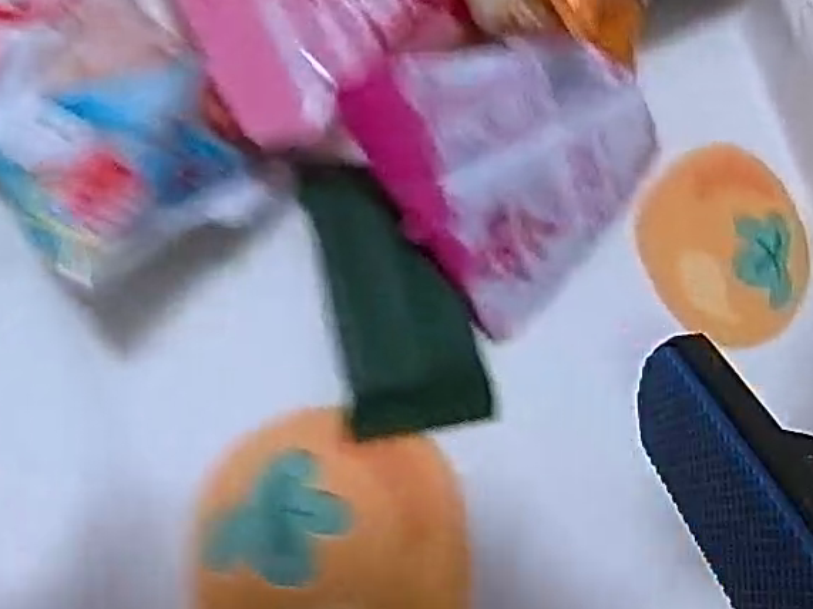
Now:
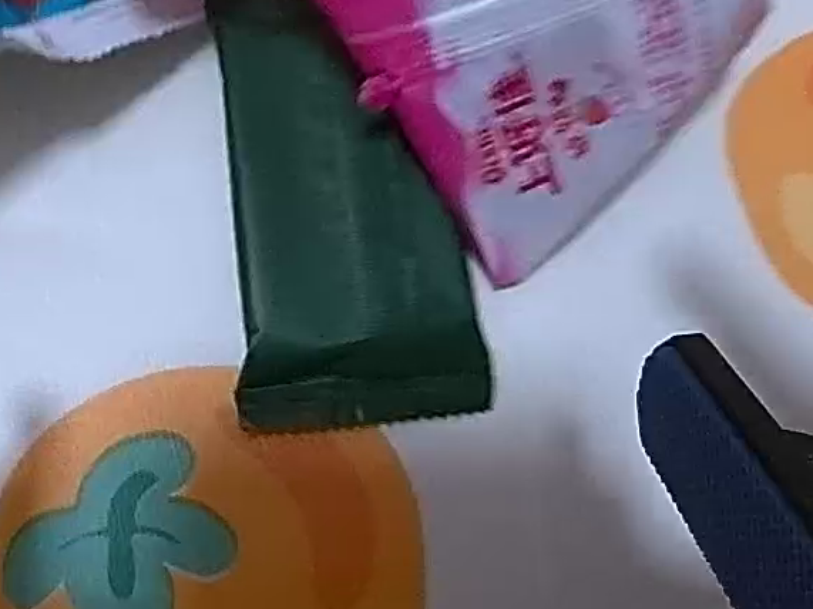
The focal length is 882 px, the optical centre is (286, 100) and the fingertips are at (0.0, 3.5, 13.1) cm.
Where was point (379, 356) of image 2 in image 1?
[426, 389]
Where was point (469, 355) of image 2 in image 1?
[478, 385]
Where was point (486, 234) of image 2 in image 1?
[484, 309]
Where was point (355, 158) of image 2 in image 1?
[399, 269]
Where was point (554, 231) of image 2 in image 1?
[527, 305]
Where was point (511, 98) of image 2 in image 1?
[496, 226]
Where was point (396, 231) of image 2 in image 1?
[429, 312]
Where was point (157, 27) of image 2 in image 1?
[275, 197]
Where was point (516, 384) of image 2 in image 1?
[511, 403]
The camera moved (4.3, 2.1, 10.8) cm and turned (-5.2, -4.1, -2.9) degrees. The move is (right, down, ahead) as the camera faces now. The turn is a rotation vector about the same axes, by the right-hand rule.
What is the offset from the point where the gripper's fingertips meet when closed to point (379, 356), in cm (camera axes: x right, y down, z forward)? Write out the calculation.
Same point in image 1: (426, 389)
Lens distortion: too large to triangulate
Estimated depth ≈ 16.6 cm
Right of the camera ≈ 1.8 cm
Down from the camera ≈ 5.0 cm
From the fingertips = (right, down, depth) − fingertips = (1.8, 5.0, 16.6) − (0.0, 3.5, 13.1) = (1.8, 1.5, 3.5) cm
Between the fingers? no
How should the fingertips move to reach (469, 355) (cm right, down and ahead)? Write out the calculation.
Same point in image 1: (478, 385)
Lens distortion: too large to triangulate
Estimated depth ≈ 17.1 cm
Right of the camera ≈ 3.7 cm
Down from the camera ≈ 5.2 cm
From the fingertips = (right, down, depth) − fingertips = (3.7, 5.2, 17.1) − (0.0, 3.5, 13.1) = (3.7, 1.7, 4.0) cm
Between the fingers? no
